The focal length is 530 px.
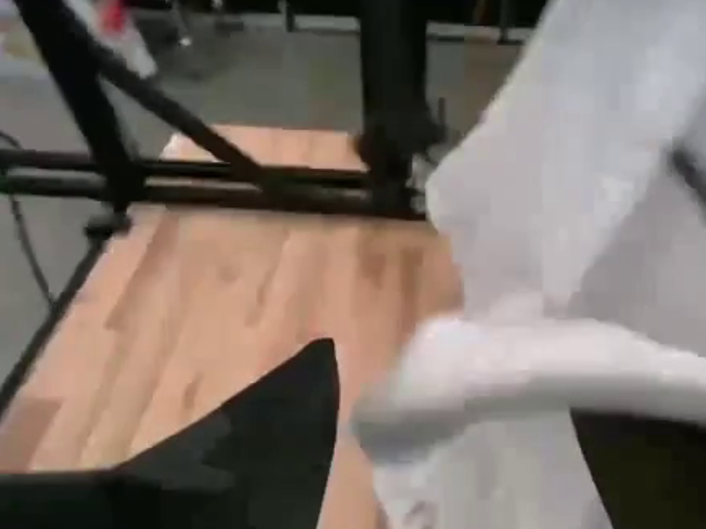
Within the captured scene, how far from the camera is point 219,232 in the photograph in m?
0.707

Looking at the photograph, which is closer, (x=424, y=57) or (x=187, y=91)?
(x=424, y=57)

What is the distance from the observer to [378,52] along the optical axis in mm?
579

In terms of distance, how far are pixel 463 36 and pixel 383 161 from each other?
2253 millimetres

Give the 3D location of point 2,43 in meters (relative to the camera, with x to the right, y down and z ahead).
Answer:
(-1.353, -0.862, 2.187)

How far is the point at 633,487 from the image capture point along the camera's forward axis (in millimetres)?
75

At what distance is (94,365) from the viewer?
1.914ft

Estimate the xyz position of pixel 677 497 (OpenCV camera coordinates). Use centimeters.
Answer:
(4.3, 3.1, 6.5)

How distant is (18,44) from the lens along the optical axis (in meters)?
2.189

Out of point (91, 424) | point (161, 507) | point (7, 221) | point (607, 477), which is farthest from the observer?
point (7, 221)

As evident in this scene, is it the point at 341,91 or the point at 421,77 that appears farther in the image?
the point at 341,91

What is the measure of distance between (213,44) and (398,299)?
229.7 cm

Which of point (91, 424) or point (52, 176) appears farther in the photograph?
point (52, 176)

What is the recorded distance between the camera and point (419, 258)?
66.0cm

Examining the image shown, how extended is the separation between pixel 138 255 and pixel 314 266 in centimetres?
22.3

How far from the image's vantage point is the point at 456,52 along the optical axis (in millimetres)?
2507

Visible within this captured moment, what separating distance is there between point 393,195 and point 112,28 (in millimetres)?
1957

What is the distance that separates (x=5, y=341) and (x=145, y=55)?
200.8 centimetres

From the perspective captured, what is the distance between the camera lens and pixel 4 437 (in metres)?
0.535

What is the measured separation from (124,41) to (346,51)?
93.2 cm

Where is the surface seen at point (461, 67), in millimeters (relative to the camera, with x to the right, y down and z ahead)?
(516, -924, 2422)

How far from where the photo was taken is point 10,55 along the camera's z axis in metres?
2.223

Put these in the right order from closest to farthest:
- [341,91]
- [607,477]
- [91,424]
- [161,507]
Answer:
[161,507]
[607,477]
[91,424]
[341,91]
